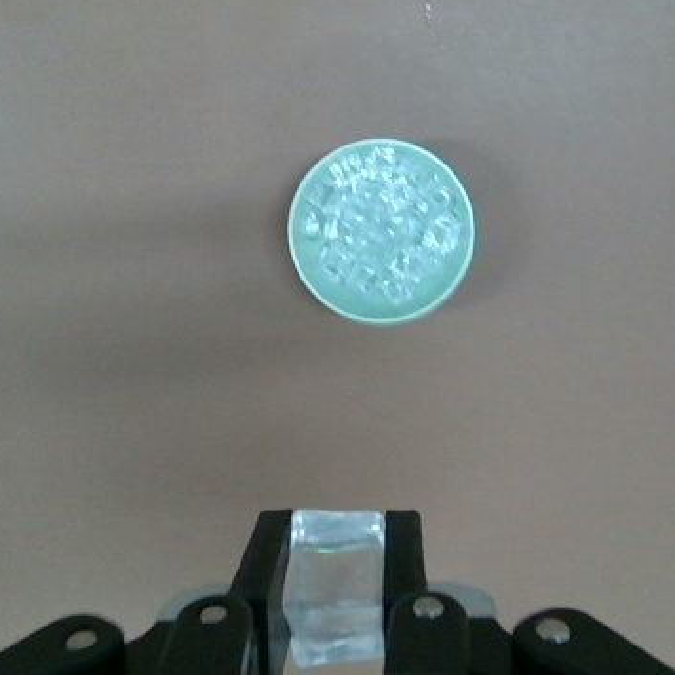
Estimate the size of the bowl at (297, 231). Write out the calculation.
Actual span ≈ 13.7 cm
Edge pixels: (288, 231), (476, 231)
Apparent span = 476 − 288 = 188 px
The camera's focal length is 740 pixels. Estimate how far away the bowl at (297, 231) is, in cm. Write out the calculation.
Depth = focal length × actual span / apparent span = 740 × 13.7 / 188 = 53.9 cm
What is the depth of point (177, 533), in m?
0.647
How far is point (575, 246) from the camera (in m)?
0.579
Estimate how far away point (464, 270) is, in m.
0.532
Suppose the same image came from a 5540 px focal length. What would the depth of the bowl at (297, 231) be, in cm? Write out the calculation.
Depth = focal length × actual span / apparent span = 5540 × 13.7 / 188 = 403.7 cm
